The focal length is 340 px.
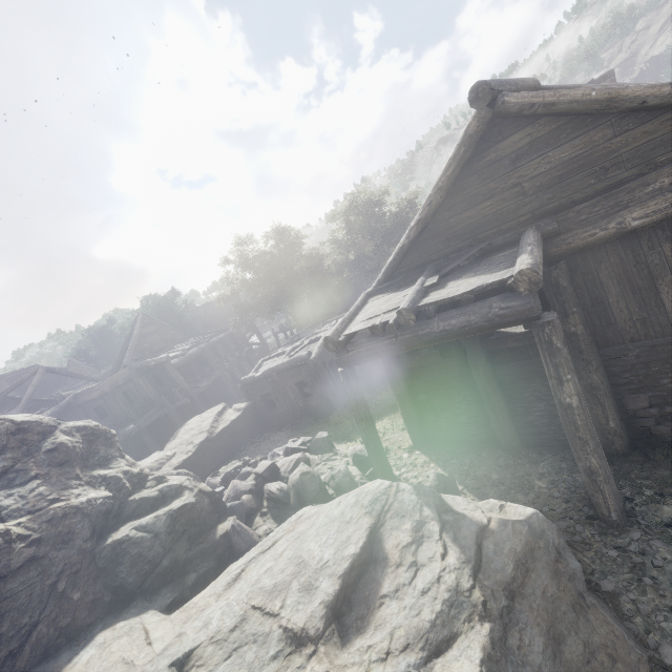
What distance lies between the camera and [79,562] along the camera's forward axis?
5.93 meters

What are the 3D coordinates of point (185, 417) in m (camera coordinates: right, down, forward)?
(-10.21, 5.51, 22.77)

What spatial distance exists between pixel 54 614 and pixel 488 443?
31.0 ft

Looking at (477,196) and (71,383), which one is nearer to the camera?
(477,196)

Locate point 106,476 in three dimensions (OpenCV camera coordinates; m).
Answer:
(-5.21, 3.19, 7.64)

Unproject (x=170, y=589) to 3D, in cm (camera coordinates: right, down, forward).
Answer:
(-334, 512, 679)

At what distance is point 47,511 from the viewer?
5.82 metres

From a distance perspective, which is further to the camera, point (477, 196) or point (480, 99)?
point (477, 196)

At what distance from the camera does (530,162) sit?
256 inches

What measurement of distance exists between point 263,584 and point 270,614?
59 cm

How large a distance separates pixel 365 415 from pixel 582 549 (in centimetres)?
472

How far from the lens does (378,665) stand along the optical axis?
4082mm

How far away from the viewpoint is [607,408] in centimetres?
695

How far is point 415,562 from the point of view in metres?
5.12

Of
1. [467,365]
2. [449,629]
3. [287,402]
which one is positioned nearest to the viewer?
[449,629]

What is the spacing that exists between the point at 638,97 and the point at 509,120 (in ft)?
6.08

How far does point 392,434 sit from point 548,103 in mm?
9548

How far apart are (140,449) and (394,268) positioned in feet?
69.2

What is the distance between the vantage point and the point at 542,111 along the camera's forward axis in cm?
596

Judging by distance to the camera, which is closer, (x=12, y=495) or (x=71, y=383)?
(x=12, y=495)

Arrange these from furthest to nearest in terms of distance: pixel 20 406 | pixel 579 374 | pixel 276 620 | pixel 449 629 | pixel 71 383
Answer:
pixel 71 383
pixel 20 406
pixel 579 374
pixel 276 620
pixel 449 629

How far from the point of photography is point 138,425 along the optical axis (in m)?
18.6

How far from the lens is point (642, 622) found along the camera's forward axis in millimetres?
4496
